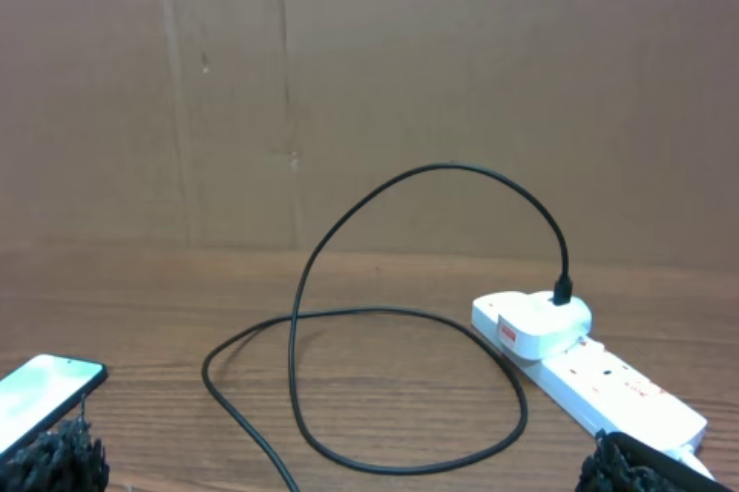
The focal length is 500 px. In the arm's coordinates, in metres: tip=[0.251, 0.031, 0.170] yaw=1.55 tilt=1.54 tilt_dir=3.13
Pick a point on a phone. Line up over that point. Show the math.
Phone: pixel (34, 396)
Where the gripper would land: below the image
Offset right in the image ≈ -0.255 m
Offset up in the image ≈ 0.228 m
Image right, in the arm's axes = (cos(yaw), sin(yaw)) = (cos(1.55), sin(1.55)) = (0.021, 1.000)
Image up, in the arm's axes = (-sin(yaw), cos(yaw)) = (-1.000, 0.021)
Move = offset right * image right + offset up * image up = -0.255 * (0.021, 1.000) + 0.228 * (-1.000, 0.021) = (-0.233, -0.250) m
Goal = tip + move = (0.251, 0.031) + (-0.233, -0.250) = (0.018, -0.219) m
Distance to move = sqrt((-0.233)^2 + (-0.250)^2) = 0.342 m
Already lined up (within 0.02 m)? 0.342 >= 0.02, so no
